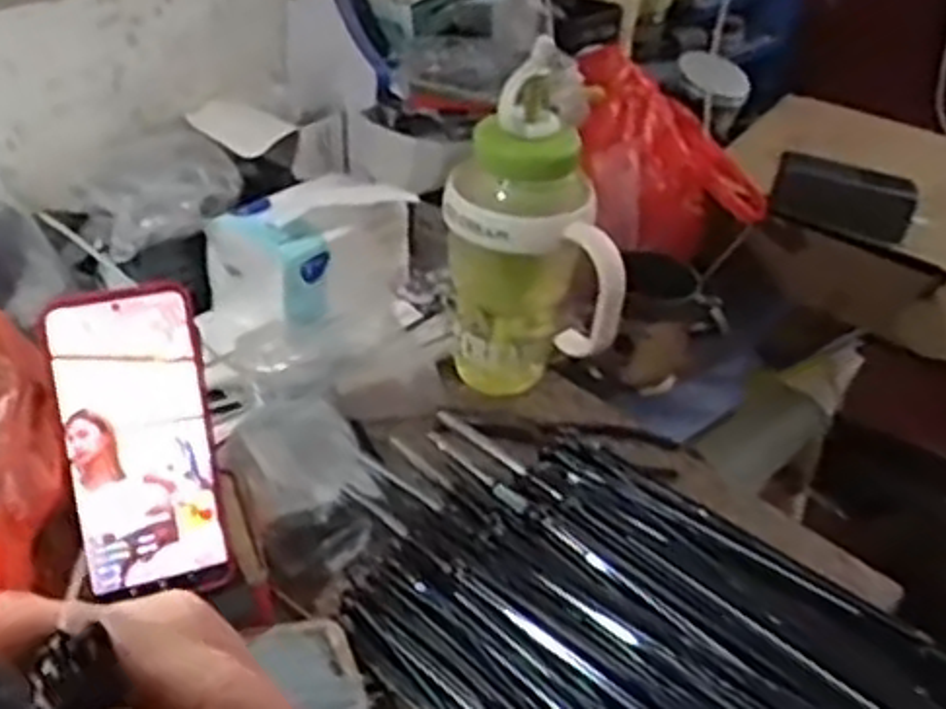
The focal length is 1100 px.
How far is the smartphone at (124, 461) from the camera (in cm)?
57.1
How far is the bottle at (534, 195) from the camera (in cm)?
79.2
